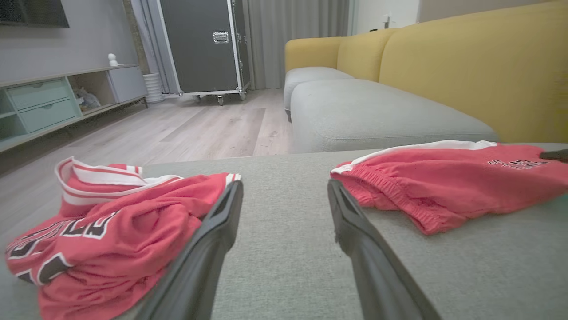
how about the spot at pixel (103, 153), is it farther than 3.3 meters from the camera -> No.
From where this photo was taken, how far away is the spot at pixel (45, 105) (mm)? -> 1450
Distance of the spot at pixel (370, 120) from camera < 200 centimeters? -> Yes.
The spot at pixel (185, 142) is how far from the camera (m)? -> 1.555
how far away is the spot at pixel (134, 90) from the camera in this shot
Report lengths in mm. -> 2380
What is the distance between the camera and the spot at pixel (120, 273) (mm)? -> 161
